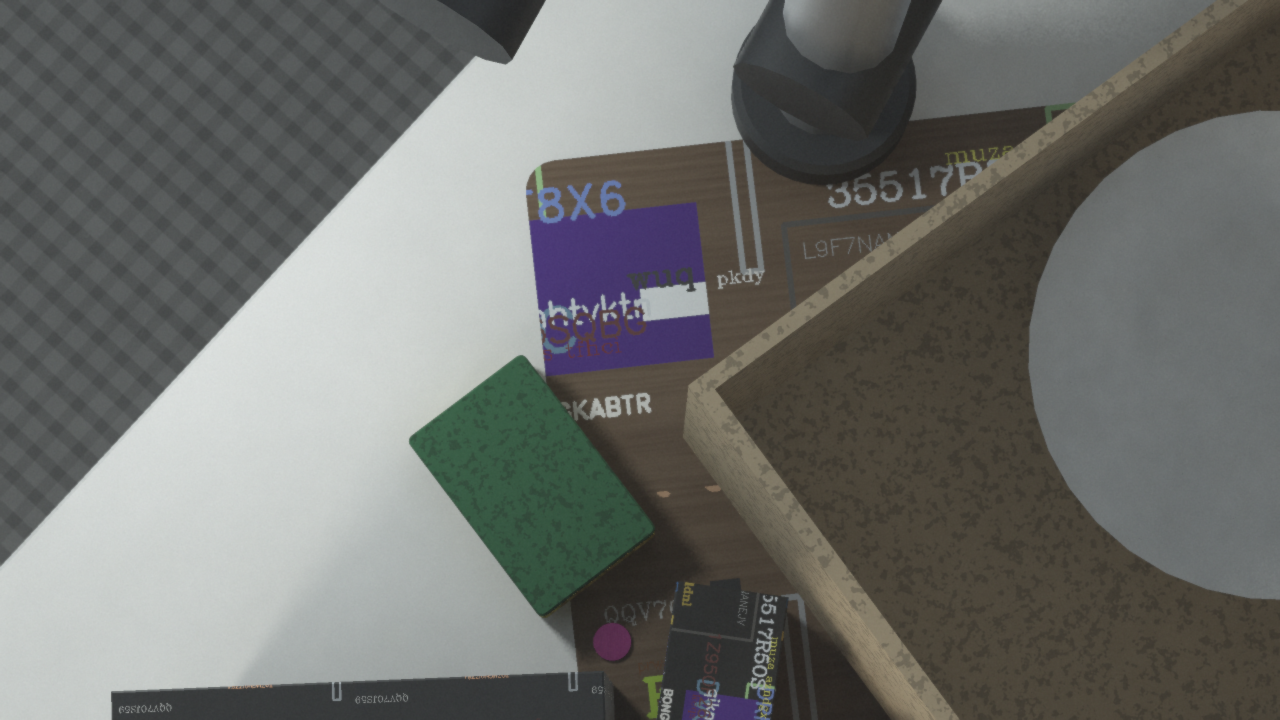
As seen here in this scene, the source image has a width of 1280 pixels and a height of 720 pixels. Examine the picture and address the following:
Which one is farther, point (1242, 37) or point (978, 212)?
point (1242, 37)

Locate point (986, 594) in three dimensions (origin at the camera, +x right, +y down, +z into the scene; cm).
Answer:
(17.3, 11.7, 144.9)

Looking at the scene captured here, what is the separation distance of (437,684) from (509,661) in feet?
1.013

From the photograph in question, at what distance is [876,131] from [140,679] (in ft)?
1.499

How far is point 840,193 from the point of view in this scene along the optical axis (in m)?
1.478

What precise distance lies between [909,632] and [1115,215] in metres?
0.233

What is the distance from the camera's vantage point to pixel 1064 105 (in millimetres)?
1483

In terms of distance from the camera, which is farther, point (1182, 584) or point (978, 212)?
point (1182, 584)

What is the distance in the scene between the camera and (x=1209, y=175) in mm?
1383

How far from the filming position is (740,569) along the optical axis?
1454mm

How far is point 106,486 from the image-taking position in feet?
4.792

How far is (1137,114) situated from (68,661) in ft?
1.949

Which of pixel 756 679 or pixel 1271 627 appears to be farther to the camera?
pixel 1271 627

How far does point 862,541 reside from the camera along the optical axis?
4.764 feet

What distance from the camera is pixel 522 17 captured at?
1090 mm

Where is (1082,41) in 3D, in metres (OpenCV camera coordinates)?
(0.226, -0.163, 1.488)

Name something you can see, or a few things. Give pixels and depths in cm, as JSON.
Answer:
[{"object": "coin", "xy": [612, 641], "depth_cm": 144.7}]

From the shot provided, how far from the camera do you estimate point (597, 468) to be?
4.691 ft
